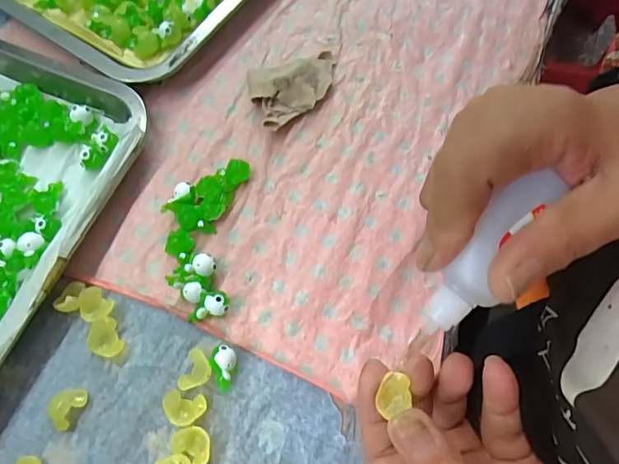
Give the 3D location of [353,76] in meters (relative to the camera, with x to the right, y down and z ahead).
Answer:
(0.034, -0.119, 0.371)

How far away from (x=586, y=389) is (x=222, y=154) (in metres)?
0.265

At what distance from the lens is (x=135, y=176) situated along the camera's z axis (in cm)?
33.7

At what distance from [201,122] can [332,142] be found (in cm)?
9.7

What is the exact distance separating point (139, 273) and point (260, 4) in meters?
0.236

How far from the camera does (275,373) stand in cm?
28.9

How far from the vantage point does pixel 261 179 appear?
33.8 centimetres

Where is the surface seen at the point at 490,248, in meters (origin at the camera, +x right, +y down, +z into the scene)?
(0.076, 0.007, 0.205)

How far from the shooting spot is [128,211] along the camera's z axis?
12.91 inches

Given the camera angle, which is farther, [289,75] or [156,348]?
[289,75]

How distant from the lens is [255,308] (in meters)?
0.304

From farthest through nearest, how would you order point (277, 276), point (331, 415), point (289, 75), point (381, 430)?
point (289, 75) > point (277, 276) > point (331, 415) > point (381, 430)

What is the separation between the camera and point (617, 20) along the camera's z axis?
121.9cm

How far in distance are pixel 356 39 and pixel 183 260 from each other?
8.58 inches

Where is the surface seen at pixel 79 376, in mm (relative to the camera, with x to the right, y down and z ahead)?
(-135, 85, 285)

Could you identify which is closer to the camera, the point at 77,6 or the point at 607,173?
the point at 607,173

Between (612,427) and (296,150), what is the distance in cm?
24.5

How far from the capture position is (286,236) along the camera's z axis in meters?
0.324

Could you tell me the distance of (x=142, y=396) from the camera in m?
0.280

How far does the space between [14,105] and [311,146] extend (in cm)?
21.4

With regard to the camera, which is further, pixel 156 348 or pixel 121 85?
pixel 121 85

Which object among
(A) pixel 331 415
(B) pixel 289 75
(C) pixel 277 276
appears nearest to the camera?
(A) pixel 331 415

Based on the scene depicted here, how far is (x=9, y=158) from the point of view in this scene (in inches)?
13.20
